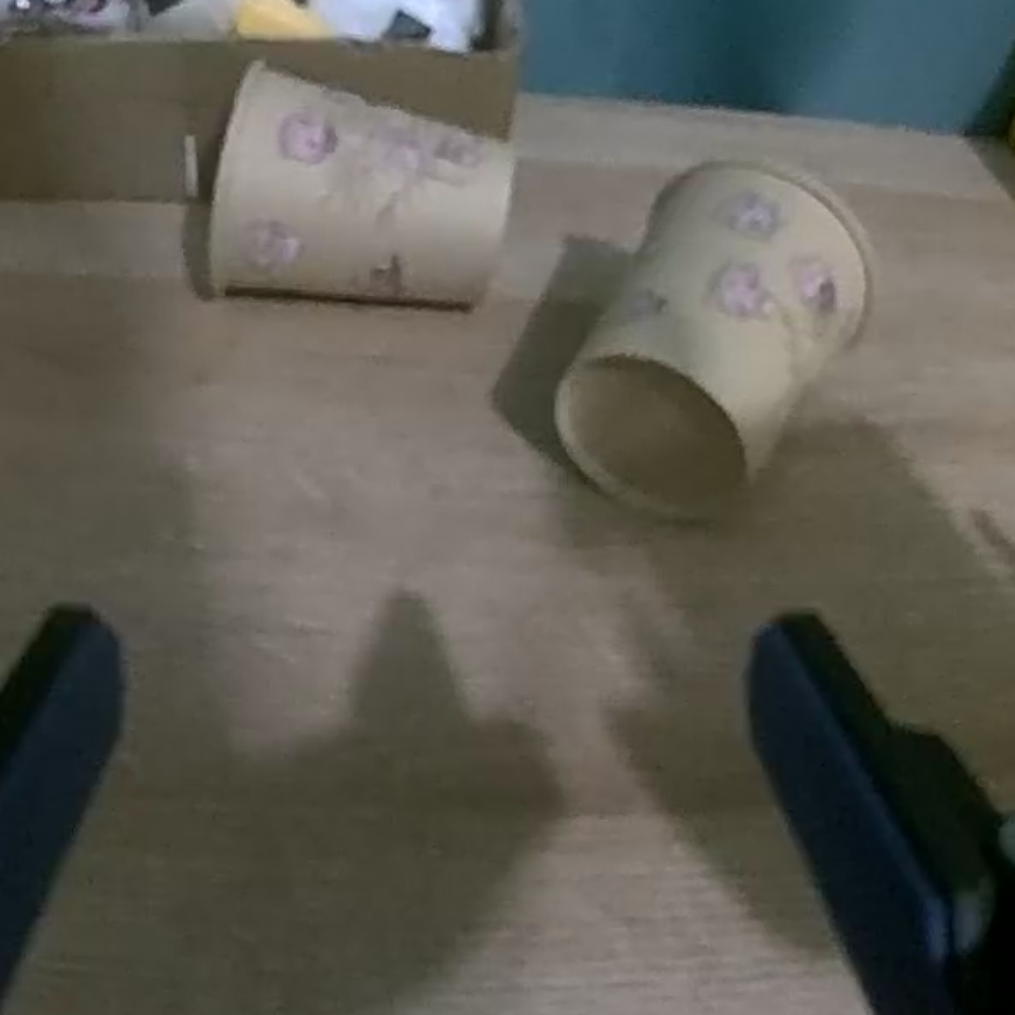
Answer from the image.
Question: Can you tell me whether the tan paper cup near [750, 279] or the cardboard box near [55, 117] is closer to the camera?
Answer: the tan paper cup

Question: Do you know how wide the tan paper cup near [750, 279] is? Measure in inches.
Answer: 2.1 inches

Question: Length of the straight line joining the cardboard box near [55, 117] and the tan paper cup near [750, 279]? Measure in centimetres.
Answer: 23.6 centimetres

